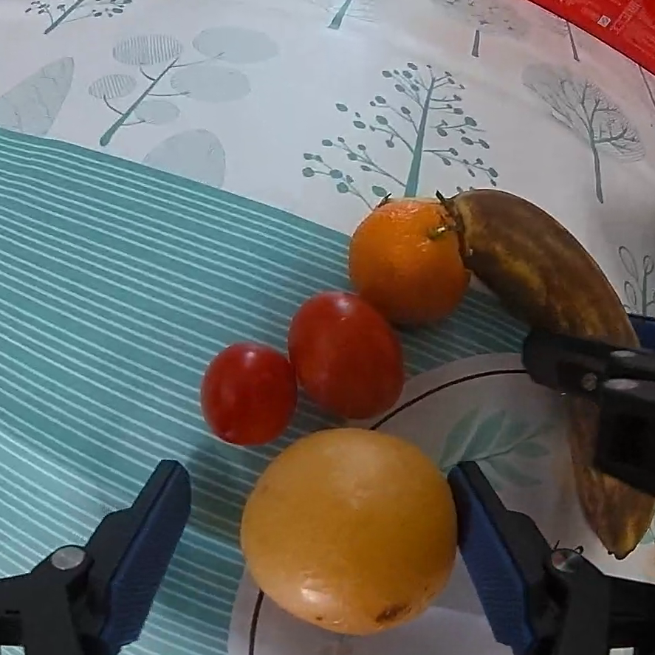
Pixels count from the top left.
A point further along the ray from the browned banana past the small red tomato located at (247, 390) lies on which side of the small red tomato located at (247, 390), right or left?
Left.
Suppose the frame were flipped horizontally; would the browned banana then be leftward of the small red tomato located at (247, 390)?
Yes.
